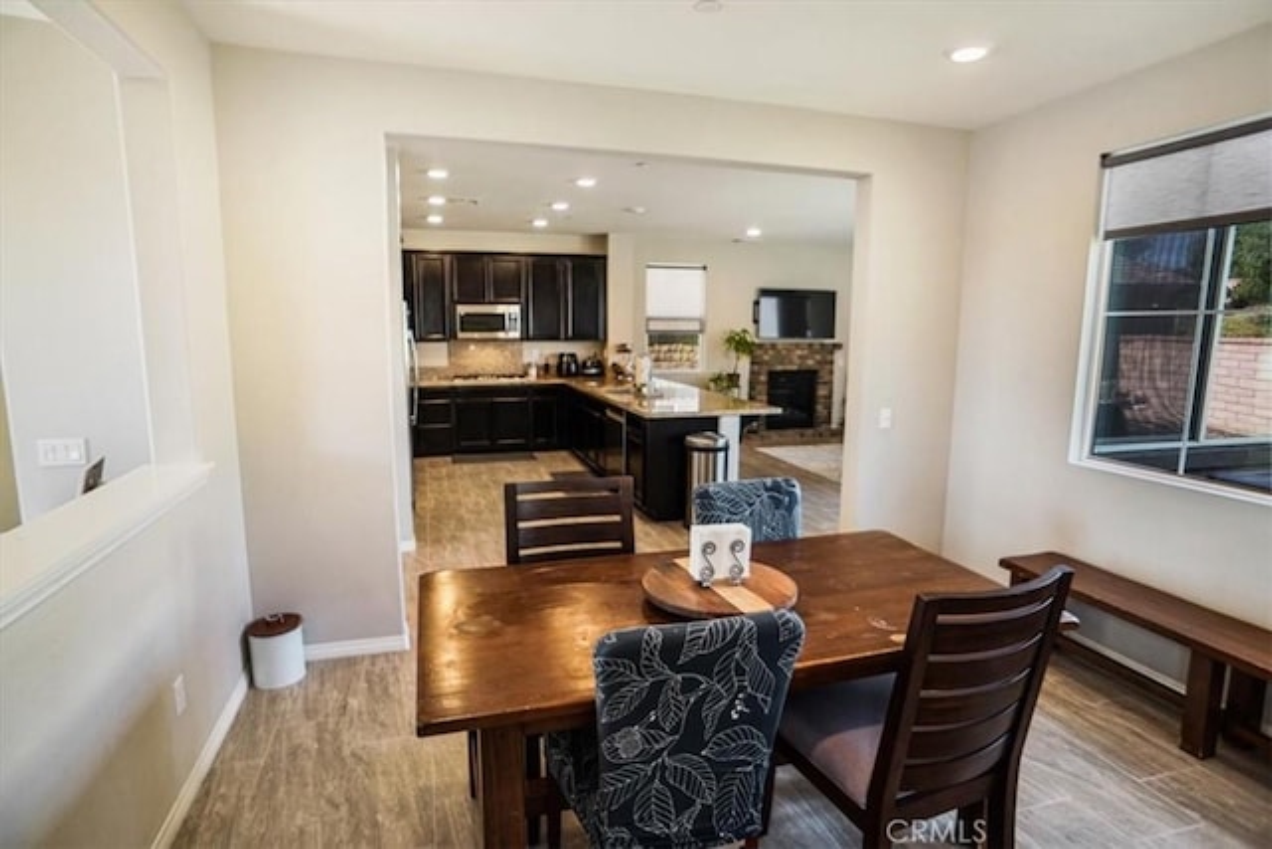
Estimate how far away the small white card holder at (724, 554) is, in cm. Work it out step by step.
Endpoints: (711, 524), (711, 586)
Real size ≈ 18.3 cm
Apparent size = 586 - 524 = 62 px
Focal length ≈ 680 px
Distance from the camera = focal length * real size / apparent size = 680 * 18.3 / 62 = 200.7 cm
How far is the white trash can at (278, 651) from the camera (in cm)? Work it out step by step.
Endpoints: (274, 613), (274, 690)
Real size ≈ 33.7 cm
Apparent size = 690 - 613 = 77 px
Distance from the camera = focal length * real size / apparent size = 680 * 33.7 / 77 = 297.6 cm
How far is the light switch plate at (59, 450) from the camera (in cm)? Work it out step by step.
Endpoints: (36, 453), (87, 451)
Real size ≈ 21.2 cm
Apparent size = sqrt((87 - 36)^2 + (453 - 451)^2) = 51 px
Distance from the camera = focal length * real size / apparent size = 680 * 21.2 / 51 = 282.7 cm
